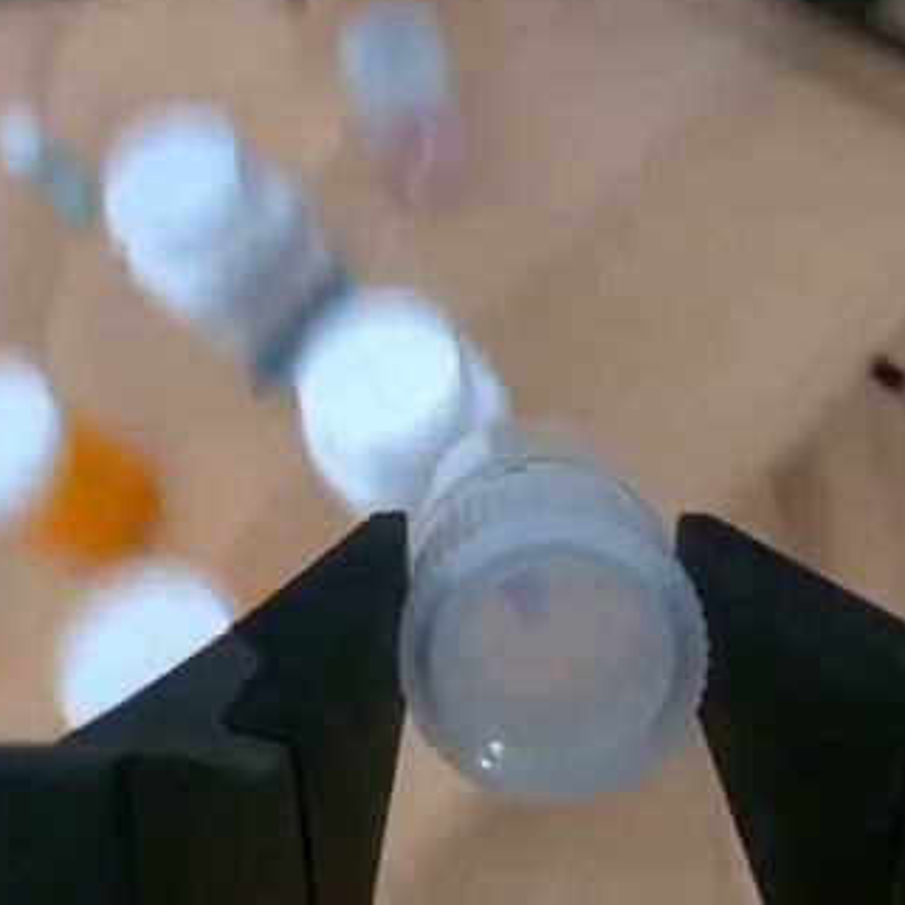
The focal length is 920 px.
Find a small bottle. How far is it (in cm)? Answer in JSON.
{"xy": [218, 238], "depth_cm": 24.7}
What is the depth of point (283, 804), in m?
0.055
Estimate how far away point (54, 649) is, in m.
0.286
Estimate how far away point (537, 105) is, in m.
0.343
